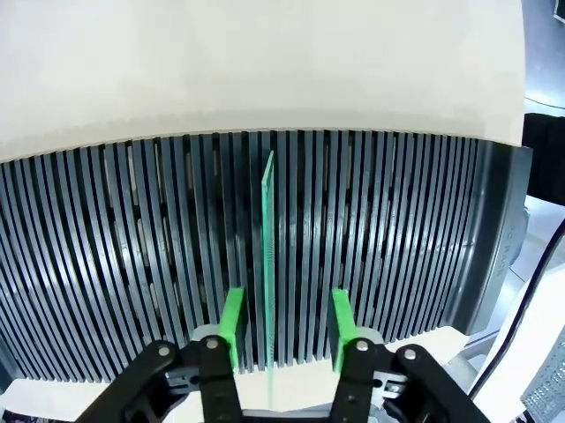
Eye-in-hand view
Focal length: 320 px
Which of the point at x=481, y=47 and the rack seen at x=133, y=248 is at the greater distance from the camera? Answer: The point at x=481, y=47.
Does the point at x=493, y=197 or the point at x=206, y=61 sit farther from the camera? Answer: The point at x=493, y=197.
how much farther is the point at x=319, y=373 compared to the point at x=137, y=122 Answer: 10.9 cm.
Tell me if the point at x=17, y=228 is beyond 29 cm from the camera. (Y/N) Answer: N.
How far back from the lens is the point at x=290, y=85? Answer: 18.7 cm.
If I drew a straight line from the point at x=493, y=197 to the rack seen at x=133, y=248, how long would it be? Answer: 26.8 cm.
